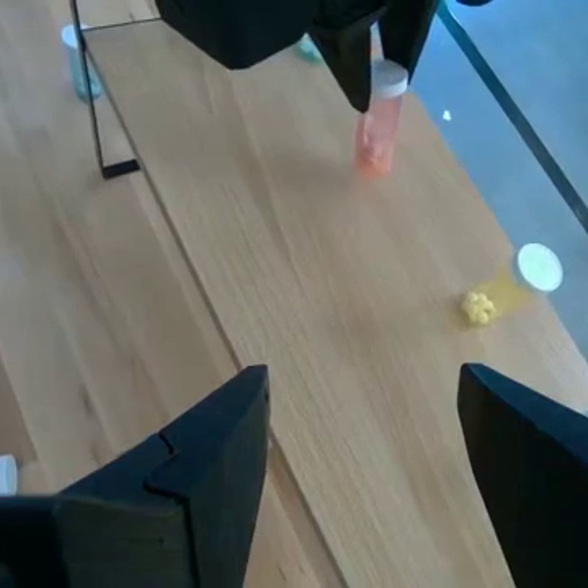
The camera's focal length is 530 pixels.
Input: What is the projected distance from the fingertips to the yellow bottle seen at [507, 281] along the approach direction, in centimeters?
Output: 17.2 centimeters
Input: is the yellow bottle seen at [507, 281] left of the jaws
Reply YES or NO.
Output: NO
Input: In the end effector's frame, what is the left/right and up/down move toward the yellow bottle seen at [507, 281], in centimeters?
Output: right: 8.8 centimeters and down: 3.8 centimeters
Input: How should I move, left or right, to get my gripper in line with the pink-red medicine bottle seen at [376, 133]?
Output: right
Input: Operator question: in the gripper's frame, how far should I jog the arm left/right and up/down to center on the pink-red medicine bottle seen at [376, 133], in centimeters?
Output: right: 2.1 centimeters and up: 3.6 centimeters
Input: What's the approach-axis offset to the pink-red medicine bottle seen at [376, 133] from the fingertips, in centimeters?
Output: 22.4 centimeters
